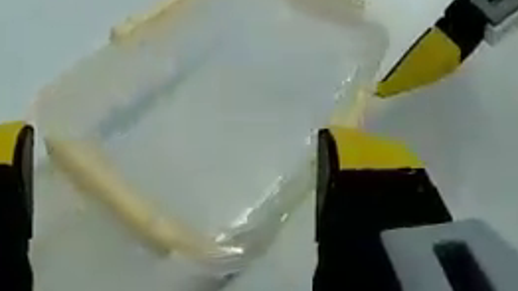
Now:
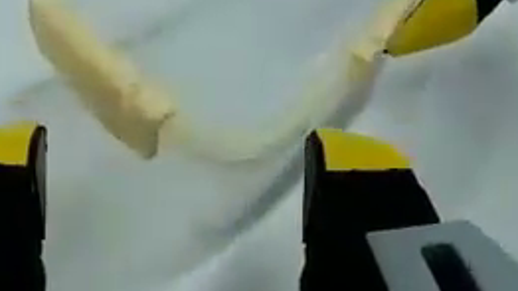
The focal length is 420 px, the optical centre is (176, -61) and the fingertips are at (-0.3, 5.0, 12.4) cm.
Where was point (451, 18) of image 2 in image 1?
[435, 67]
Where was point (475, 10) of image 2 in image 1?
[457, 57]
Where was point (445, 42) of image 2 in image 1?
[429, 82]
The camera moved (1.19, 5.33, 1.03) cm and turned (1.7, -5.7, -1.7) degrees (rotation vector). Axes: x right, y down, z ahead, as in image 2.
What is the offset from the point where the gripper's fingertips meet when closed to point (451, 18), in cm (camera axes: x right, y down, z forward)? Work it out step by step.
Same point in image 1: (435, 67)
Lens distortion: too large to triangulate
Depth by eye ≈ 15.8 cm
Right of the camera ≈ 12.5 cm
Down from the camera ≈ 3.6 cm
From the fingertips = (right, down, depth) − fingertips = (12.5, 3.6, 15.8) − (-0.3, 5.0, 12.4) = (12.8, -1.4, 3.4) cm
Between the fingers? no
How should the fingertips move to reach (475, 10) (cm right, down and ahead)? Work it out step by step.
Same point in image 1: (457, 57)
Lens distortion: too large to triangulate
Depth by eye ≈ 15.4 cm
Right of the camera ≈ 13.7 cm
Down from the camera ≈ 3.3 cm
From the fingertips = (right, down, depth) − fingertips = (13.7, 3.3, 15.4) − (-0.3, 5.0, 12.4) = (14.0, -1.7, 3.0) cm
Between the fingers? no
